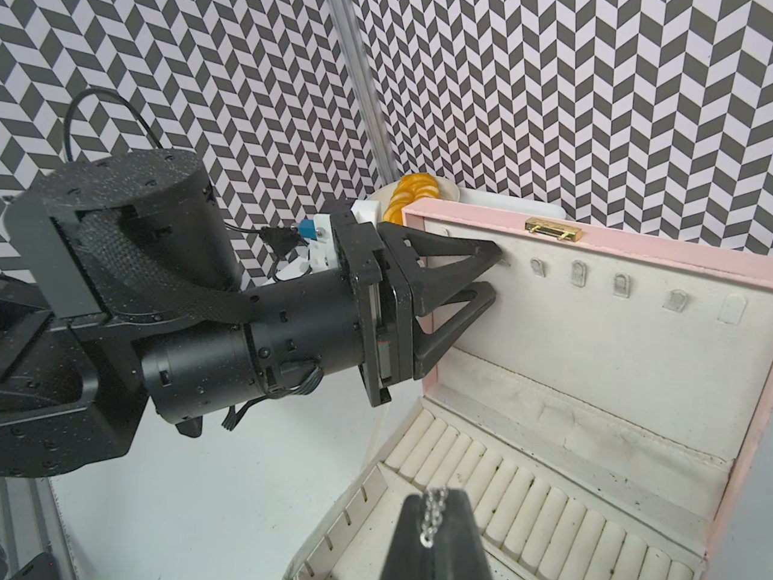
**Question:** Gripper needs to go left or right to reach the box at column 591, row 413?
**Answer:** right

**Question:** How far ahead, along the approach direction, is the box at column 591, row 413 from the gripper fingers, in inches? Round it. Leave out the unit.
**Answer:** 6

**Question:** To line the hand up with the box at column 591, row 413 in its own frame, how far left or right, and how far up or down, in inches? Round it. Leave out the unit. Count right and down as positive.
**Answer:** [5, 5]

